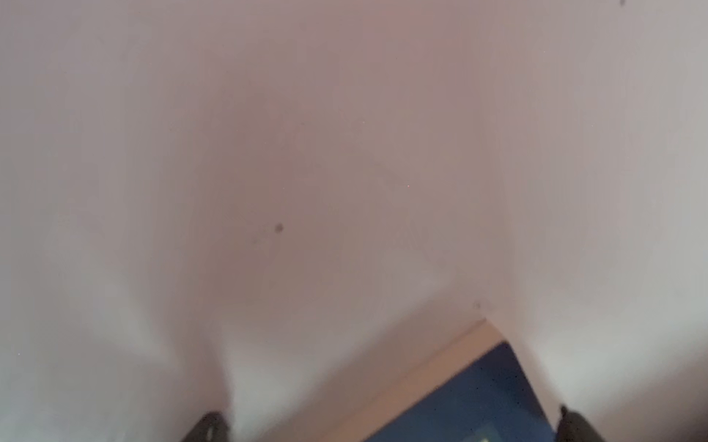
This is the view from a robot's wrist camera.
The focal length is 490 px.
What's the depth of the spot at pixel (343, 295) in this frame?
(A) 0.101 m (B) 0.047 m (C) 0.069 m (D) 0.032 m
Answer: A
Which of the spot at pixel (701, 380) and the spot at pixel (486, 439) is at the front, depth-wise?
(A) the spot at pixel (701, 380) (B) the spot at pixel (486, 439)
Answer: B
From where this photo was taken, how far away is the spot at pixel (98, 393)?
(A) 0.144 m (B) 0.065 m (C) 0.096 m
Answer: C
